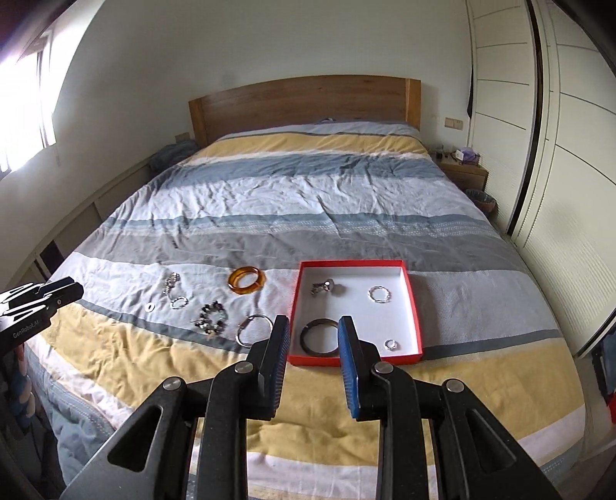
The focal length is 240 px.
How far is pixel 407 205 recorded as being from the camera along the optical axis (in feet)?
2.355

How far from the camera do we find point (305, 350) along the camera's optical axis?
14.32 inches

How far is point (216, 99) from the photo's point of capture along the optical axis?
1.481 meters

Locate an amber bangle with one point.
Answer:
(246, 282)

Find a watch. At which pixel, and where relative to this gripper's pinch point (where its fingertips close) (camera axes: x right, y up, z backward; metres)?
[325, 287], offset (0.023, -0.012, -0.318)

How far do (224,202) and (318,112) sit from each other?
119.0cm

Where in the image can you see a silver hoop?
(252, 327)

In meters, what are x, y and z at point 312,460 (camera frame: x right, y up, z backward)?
(-0.002, -0.259, -0.229)

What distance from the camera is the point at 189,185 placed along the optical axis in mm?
1042

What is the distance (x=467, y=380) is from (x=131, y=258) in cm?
90.8

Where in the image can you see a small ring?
[390,344]

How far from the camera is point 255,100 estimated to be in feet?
4.872

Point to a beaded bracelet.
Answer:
[212, 317]

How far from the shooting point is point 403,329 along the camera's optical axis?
37.7cm

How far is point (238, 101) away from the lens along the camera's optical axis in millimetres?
1496

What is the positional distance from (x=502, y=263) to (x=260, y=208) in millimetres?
745

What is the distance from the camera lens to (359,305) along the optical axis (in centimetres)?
42.6

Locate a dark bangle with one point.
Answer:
(318,336)

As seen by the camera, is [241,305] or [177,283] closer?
[241,305]

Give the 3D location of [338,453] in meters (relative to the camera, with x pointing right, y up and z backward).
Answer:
(0.034, -0.253, -0.237)

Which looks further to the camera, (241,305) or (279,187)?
(279,187)

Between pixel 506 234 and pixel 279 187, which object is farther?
pixel 506 234

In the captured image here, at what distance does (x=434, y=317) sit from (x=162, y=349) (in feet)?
1.675
